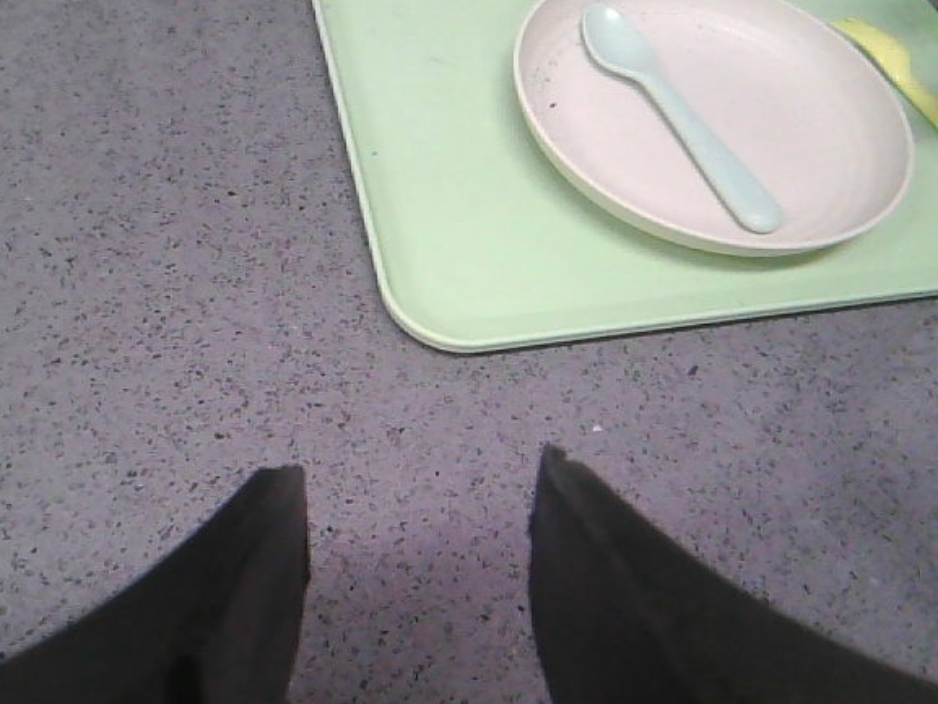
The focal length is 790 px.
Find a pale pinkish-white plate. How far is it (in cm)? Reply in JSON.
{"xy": [799, 104], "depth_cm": 42.5}
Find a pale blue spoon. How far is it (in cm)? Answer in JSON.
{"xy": [618, 47], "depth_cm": 42.3}
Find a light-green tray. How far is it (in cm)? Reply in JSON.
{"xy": [491, 252], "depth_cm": 35.4}
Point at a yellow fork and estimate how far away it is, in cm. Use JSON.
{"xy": [890, 52], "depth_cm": 46.3}
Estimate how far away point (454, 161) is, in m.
0.382
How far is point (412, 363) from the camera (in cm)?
32.0
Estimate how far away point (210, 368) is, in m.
0.308
